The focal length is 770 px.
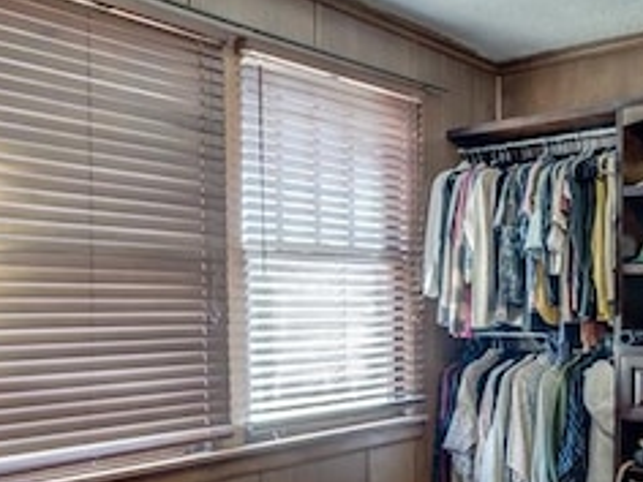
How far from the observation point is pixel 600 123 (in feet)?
11.2

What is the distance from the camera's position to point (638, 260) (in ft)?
10.3

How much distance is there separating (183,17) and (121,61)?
0.27 meters

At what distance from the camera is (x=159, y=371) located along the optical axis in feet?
9.39

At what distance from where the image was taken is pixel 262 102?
3.21m

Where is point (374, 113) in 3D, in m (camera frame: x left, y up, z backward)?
(-0.26, 0.57, -3.58)

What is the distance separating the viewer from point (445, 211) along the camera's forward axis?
3620mm

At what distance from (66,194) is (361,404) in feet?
4.71

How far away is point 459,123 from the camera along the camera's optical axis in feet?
13.0

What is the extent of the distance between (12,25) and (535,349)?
247cm

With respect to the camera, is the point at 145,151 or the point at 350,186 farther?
the point at 350,186

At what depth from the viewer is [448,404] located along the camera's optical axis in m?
3.64

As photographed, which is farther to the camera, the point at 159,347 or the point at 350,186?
the point at 350,186

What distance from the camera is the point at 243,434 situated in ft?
10.0

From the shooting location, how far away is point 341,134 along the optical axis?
345cm

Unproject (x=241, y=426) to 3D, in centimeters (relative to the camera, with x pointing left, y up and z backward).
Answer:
(28, -71, -304)

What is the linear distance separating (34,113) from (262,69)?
87 cm

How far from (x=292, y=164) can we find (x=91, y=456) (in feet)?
4.28

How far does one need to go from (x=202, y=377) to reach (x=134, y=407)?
0.26 meters

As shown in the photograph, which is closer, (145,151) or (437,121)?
(145,151)

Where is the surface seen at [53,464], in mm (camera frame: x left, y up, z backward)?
(784, -700, -2627)
